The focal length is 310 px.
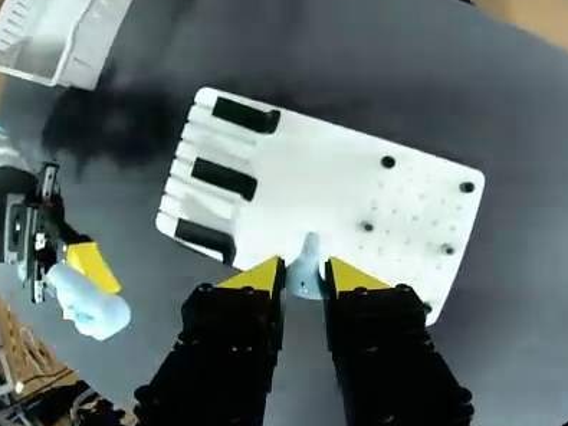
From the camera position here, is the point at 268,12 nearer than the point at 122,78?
Yes

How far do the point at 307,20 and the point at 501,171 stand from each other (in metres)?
0.26

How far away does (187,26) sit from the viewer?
0.973ft

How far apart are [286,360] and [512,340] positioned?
0.25m

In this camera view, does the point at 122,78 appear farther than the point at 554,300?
Yes

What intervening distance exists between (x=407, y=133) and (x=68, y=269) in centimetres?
29.3

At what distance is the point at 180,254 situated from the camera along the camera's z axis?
1.023 feet

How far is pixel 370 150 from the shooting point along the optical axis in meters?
0.26

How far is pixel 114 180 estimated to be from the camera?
0.32m

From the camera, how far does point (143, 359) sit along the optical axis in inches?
13.27

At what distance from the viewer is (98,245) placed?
33.5 centimetres

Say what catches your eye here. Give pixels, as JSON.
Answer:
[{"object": "small pale earbud", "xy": [305, 266]}]

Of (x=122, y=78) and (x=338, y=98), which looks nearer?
(x=338, y=98)

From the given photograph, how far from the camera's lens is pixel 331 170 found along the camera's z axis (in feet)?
0.89

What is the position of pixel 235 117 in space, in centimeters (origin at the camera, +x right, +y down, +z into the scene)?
(-4.5, -8.5, 26.3)

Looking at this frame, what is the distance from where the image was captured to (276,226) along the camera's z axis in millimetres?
283

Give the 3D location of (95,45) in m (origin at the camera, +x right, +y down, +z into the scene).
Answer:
(-0.250, -0.195, 0.291)

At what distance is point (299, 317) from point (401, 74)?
260mm
